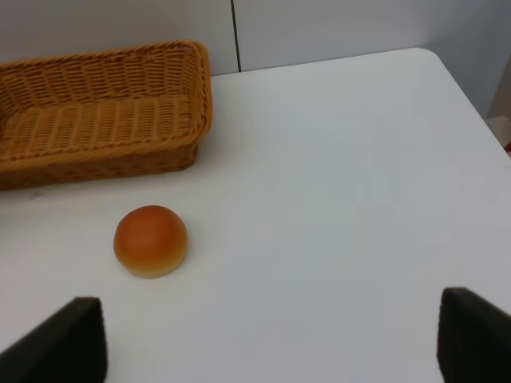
- The peach-like fruit sideways from the fingers: how far? Tell me briefly.
- For the peach-like fruit: 3.7 in to the left.
- How far to the left or right of where the gripper is pointing is the tan basket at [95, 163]? Tell me briefly.
- Around 6.7 in to the left.
- Tell me the distance from the viewpoint to the peach-like fruit. Tell me briefly.
- It's roughly 16.6 in from the lens.
